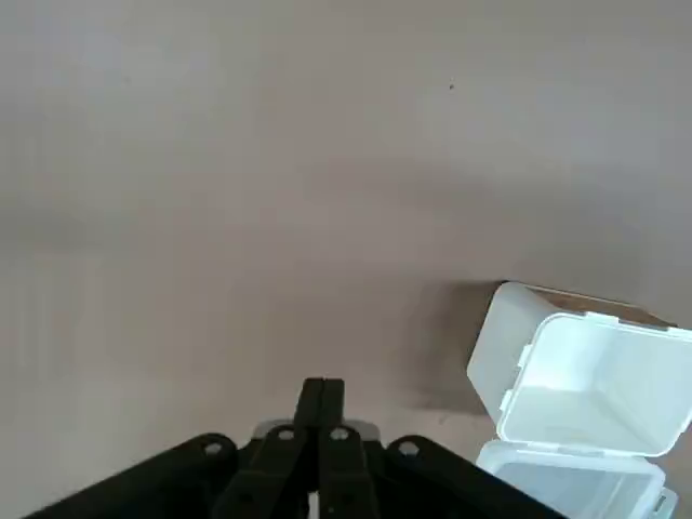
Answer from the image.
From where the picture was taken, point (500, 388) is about 42.9 cm away.
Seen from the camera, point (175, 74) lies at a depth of 37.3 cm.
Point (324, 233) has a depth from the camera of 44.0 cm.
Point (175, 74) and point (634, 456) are 62.1 cm apart.
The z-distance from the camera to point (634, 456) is 46.7 cm.
